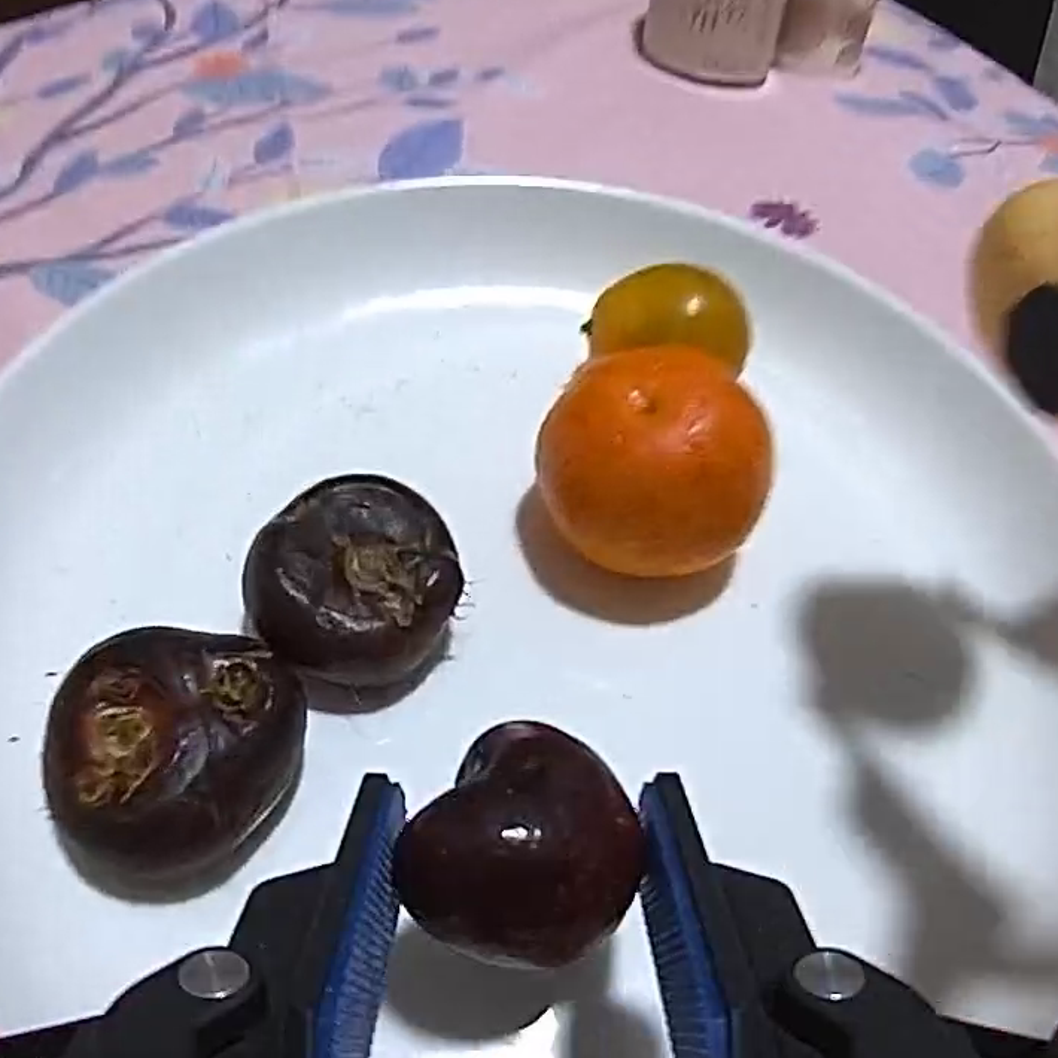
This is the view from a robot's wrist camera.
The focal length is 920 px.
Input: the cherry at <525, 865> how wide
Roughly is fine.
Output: 1 inch
